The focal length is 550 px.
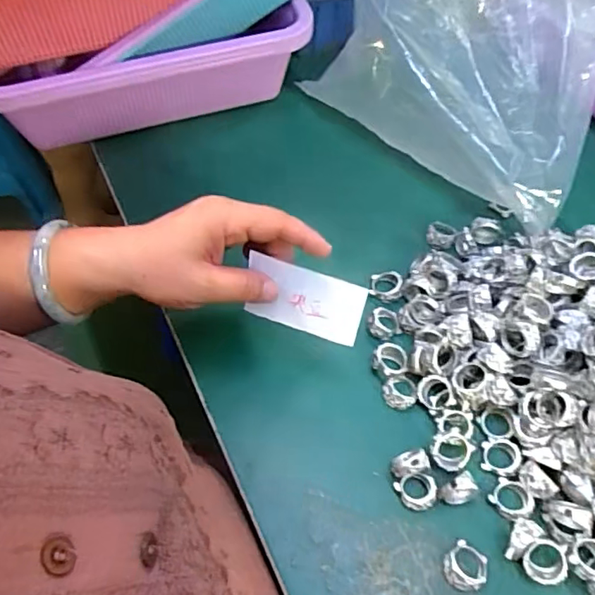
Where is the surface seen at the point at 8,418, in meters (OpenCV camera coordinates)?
(-0.111, 0.046, 0.211)

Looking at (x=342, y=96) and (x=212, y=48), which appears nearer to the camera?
(x=212, y=48)

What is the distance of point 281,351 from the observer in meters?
0.418

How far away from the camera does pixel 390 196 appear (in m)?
0.503

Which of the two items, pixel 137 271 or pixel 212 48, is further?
pixel 212 48

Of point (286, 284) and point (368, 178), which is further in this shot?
point (368, 178)

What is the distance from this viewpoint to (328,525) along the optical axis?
346 mm

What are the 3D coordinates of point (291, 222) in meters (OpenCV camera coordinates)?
(-0.004, -0.046, 0.337)

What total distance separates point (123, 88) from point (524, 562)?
1.473 ft

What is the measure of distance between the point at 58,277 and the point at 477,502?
0.300 meters

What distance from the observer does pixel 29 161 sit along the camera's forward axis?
121.8 cm

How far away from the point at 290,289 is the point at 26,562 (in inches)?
8.33

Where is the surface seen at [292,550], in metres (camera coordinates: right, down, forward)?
(-0.003, 0.156, 0.338)

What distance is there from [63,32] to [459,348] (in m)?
0.376

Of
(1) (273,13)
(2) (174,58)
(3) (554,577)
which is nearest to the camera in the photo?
(3) (554,577)

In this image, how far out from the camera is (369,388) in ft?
1.307

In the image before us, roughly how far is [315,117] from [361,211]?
0.110 metres

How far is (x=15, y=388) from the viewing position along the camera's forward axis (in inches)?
8.91

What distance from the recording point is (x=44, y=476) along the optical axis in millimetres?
206

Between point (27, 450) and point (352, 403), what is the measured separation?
0.236 meters

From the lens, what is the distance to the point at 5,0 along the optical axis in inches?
15.00

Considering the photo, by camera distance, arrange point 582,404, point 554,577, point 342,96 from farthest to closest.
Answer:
point 342,96, point 582,404, point 554,577

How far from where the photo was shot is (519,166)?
432 mm
